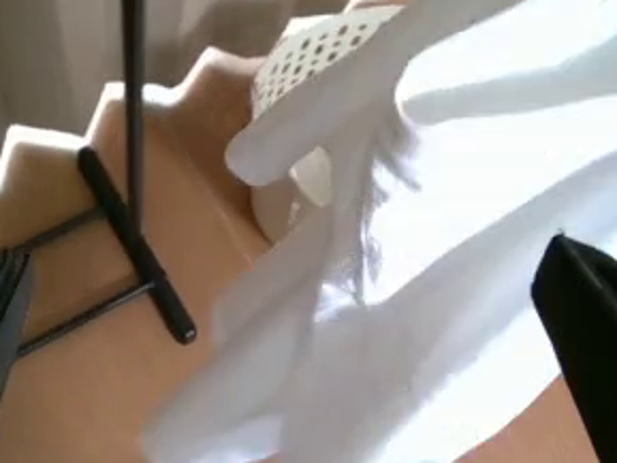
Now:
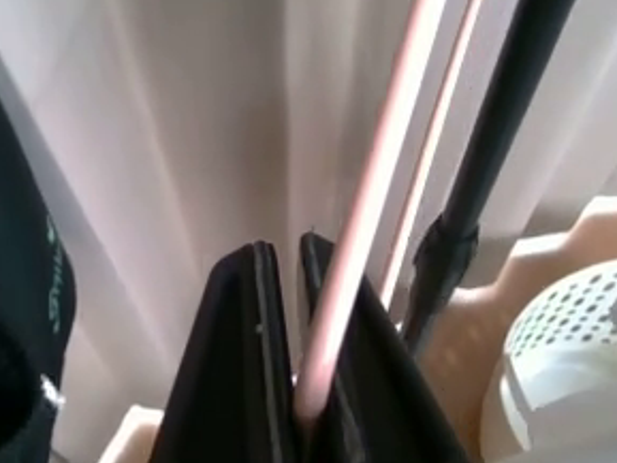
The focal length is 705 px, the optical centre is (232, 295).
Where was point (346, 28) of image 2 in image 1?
out of view
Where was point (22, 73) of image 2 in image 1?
out of view
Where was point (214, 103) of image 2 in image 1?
out of view
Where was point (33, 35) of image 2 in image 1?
out of view
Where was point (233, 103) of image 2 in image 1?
out of view
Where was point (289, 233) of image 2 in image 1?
out of view
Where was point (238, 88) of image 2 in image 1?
out of view
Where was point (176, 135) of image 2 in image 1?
out of view
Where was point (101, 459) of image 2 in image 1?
out of view
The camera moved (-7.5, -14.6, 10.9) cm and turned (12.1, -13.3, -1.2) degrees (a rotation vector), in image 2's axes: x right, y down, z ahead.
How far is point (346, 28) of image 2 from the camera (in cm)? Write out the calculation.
Match in image 1: out of view, so can't triangulate
Estimated depth ≈ 68.6 cm
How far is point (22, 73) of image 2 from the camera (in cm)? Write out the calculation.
Match in image 1: out of view, so can't triangulate
Estimated depth ≈ 50.8 cm
